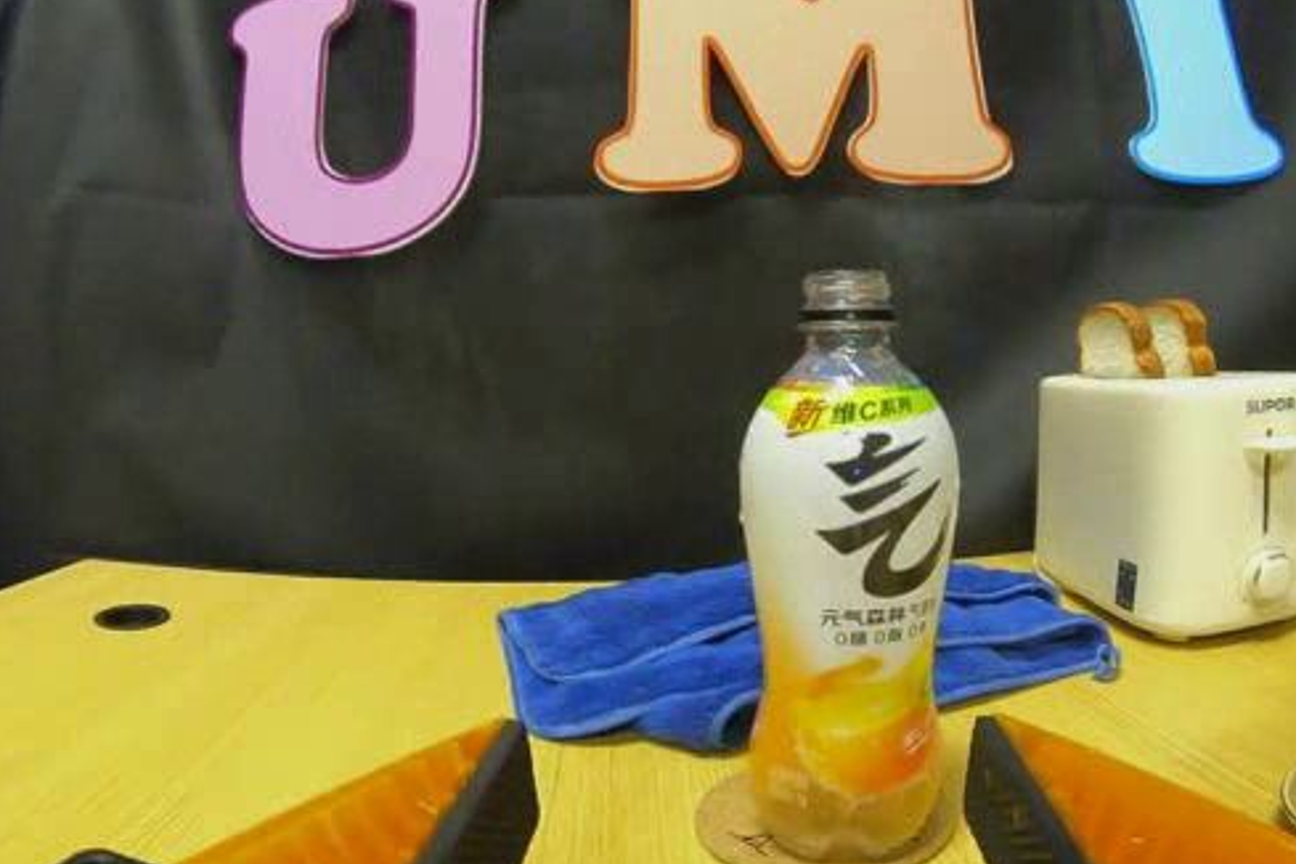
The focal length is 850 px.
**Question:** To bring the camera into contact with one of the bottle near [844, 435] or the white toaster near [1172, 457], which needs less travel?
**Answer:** The bottle.

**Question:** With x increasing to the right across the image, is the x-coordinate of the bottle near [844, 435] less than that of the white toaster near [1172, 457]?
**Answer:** Yes.

